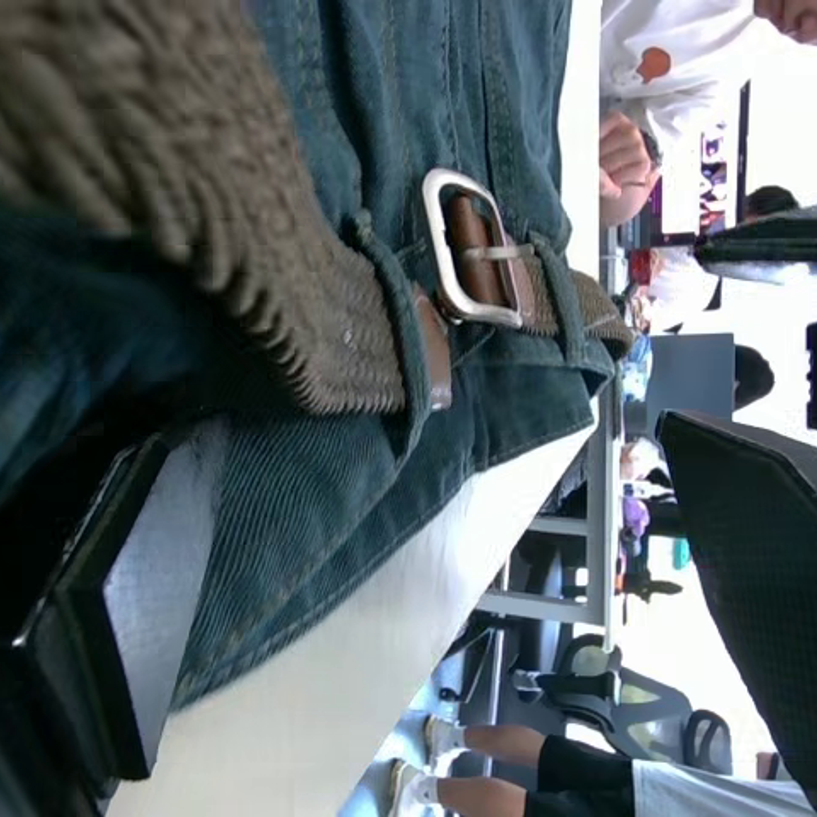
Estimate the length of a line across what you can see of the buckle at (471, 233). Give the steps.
Physical size ≈ 3.8 cm
Edges: (462, 175), (486, 322)
Size in the image = √((486 − 462)² + (322 − 175)²) = 149 px
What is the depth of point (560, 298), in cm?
20.4
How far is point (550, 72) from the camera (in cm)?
31.4
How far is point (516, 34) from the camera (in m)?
0.255
